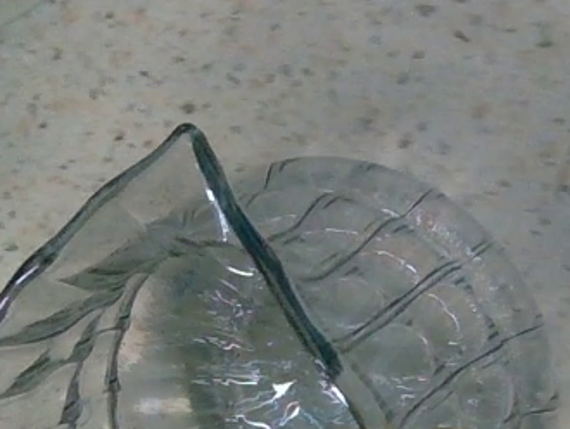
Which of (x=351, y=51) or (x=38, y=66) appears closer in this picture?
(x=351, y=51)

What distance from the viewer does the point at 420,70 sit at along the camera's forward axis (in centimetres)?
17.1

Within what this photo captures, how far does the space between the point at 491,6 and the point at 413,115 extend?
0.034m

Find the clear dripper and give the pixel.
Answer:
(272, 345)

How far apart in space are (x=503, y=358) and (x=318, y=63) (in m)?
0.090

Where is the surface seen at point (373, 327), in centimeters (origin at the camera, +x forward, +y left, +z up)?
(17.0, -2.3, -2.9)

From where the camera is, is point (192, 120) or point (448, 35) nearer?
point (448, 35)

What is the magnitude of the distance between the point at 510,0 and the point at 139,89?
0.106 m

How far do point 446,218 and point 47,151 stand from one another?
12.0cm

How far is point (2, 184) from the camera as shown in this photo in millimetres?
218

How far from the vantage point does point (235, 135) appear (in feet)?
0.625

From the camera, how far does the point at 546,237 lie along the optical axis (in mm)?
160

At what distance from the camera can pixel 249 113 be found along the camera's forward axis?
18.9cm

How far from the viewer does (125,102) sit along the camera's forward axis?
0.203m

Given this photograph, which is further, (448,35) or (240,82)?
(240,82)

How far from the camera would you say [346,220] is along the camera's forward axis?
17.6cm

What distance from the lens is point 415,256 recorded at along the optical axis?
169 millimetres

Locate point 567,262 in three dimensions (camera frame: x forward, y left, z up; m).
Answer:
(0.158, -0.069, -0.012)
